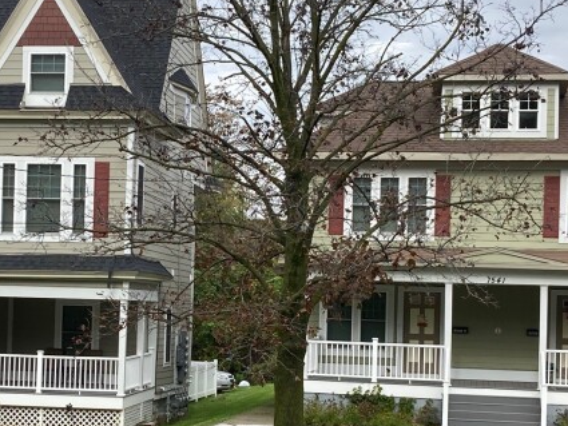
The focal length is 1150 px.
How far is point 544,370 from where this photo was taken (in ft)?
86.2

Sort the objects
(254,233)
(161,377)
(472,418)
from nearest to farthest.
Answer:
(254,233) → (472,418) → (161,377)

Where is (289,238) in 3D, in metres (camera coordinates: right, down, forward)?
(0.09, 0.44, 19.74)

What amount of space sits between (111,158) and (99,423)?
651 cm

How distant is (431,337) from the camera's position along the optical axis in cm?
2950

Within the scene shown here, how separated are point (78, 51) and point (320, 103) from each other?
402 inches

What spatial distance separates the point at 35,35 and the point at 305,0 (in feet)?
37.7

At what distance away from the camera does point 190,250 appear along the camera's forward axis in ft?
114

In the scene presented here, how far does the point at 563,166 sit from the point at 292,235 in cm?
1122

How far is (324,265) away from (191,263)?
16.8 meters

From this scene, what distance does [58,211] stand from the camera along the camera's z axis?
28.3 m

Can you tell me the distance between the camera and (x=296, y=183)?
1952 cm

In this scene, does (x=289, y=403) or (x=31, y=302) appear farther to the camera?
(x=31, y=302)

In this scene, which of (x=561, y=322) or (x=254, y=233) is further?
(x=561, y=322)

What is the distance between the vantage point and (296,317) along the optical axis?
1949cm

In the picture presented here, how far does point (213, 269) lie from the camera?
21344 mm

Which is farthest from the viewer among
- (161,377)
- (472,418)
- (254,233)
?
(161,377)

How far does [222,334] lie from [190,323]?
7.39 ft

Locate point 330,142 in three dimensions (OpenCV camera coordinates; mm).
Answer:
(1132, -1726, 28329)

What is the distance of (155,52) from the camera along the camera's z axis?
30555 millimetres

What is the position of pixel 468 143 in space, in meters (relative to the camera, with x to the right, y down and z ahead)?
(4.54, -1.71, 28.91)

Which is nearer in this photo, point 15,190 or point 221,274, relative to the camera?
point 221,274

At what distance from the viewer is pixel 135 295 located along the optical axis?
28.0m
